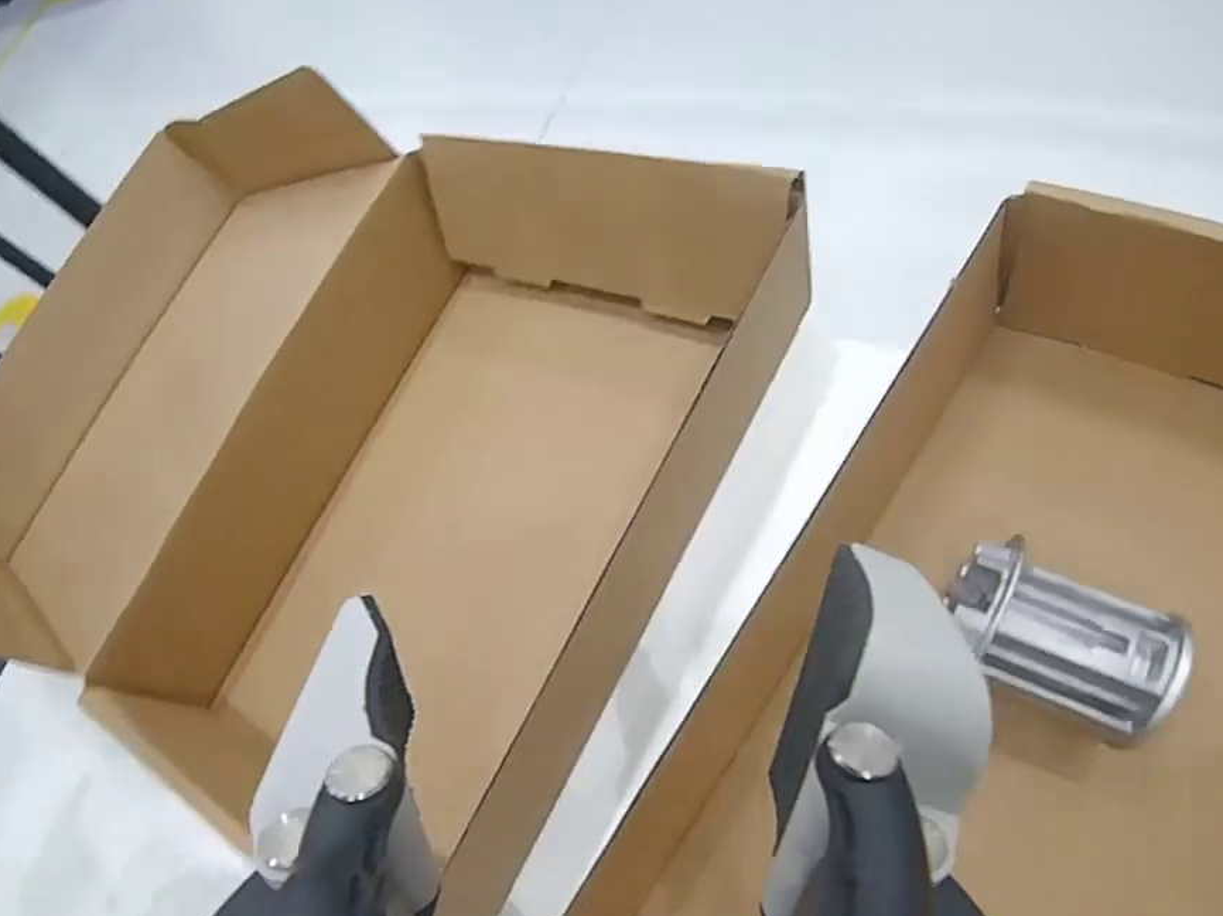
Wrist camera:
### How much jaw opening does the splined hub require? Roughly is fine.
My estimate is 39 mm.

### i need the depth for the splined hub
Roughly is fine.
206 mm.

